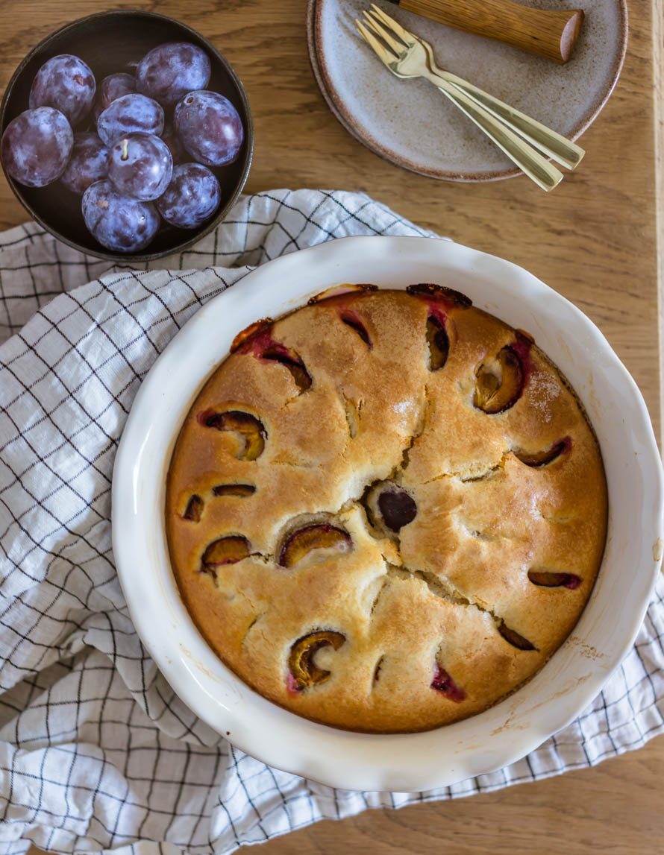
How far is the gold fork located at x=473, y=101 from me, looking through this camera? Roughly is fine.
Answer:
Maybe 71cm.
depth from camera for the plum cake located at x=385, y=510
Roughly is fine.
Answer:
Close to 66cm.
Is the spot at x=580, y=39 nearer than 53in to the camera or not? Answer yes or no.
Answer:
Yes.
